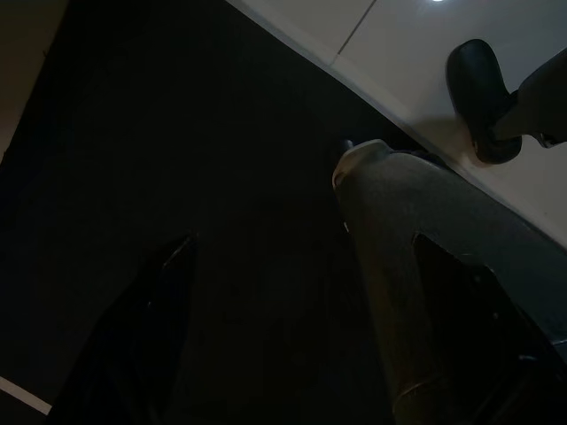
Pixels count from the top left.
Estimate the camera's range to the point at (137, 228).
607 mm
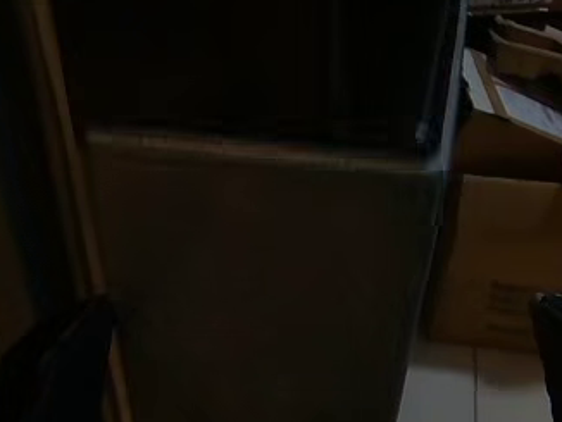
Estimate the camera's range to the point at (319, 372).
110 mm
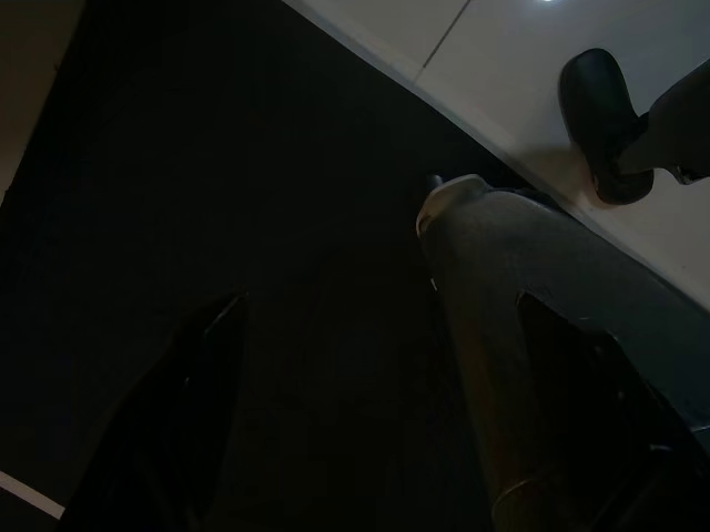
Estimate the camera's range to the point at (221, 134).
549 mm
